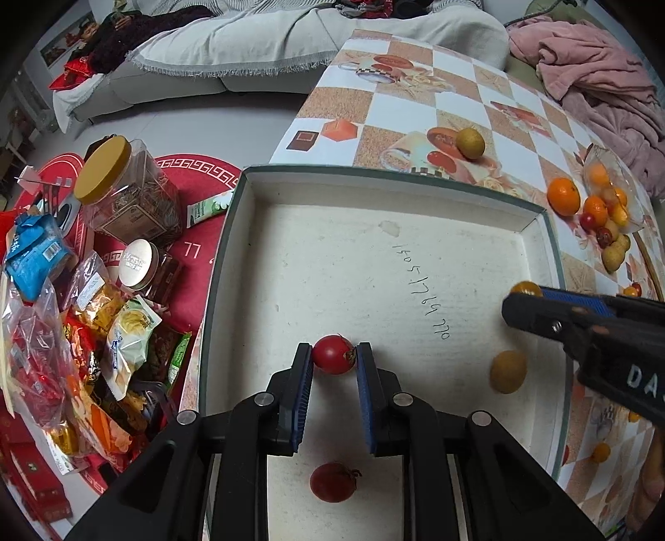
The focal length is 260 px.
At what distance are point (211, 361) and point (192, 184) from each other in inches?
16.63

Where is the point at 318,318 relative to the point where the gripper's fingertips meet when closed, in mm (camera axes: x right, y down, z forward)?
(-9, -16, 10)

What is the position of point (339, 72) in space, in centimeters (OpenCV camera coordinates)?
(0.5, -24.3, 22.2)

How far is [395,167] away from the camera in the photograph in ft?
0.583

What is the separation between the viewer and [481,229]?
162mm

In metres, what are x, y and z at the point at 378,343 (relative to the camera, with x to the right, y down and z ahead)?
(0.024, 0.033, 0.137)

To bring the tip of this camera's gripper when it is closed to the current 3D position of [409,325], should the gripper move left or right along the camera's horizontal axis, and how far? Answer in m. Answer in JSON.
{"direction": "right", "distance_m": 0.042}

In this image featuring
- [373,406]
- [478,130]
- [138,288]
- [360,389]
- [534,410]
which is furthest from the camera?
[138,288]

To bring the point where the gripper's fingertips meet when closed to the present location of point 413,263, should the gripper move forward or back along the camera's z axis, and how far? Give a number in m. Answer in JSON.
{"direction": "forward", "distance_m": 0.020}

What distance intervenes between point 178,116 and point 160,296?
1270 mm

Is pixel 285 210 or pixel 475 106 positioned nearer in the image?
pixel 285 210

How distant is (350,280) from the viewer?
14.7 cm

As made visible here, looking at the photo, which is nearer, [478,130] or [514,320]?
[514,320]

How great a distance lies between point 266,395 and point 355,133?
0.200 metres

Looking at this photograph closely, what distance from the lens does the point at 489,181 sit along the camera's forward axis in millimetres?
180

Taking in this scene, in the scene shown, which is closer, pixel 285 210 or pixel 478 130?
pixel 285 210

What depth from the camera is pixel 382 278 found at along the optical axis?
5.81 inches

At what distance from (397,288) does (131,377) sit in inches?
12.06

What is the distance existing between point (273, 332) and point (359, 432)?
0.073 meters

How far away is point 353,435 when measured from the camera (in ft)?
0.399

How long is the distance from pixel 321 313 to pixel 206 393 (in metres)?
0.074

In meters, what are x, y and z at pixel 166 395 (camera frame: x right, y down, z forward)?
(-0.188, 0.125, 0.221)

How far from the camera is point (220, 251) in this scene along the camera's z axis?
11.8 cm

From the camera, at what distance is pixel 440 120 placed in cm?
19.9

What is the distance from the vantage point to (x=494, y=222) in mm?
159

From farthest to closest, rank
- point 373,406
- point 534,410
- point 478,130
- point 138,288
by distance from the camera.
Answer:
point 138,288 → point 478,130 → point 534,410 → point 373,406

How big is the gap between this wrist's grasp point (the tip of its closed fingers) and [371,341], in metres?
0.021
